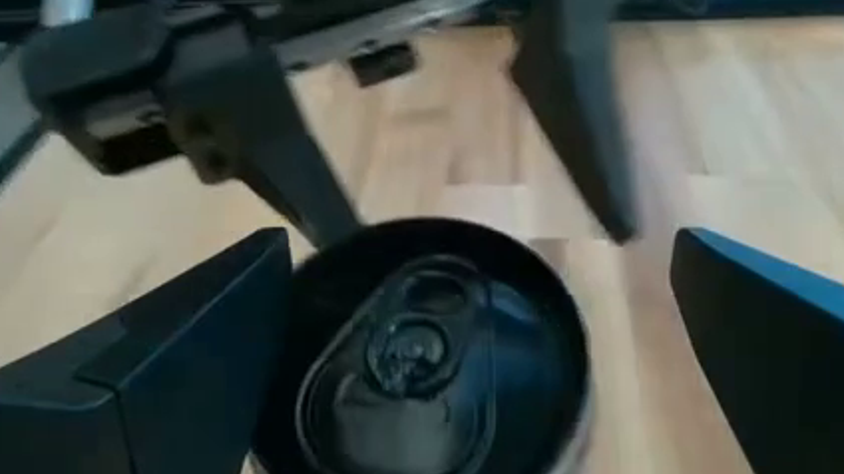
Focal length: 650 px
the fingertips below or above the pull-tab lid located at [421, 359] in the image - above
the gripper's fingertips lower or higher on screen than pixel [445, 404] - higher
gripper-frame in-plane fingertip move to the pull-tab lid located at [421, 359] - 1.2 cm left, then 3.1 cm down
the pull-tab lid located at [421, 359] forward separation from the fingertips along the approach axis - 1.2 cm
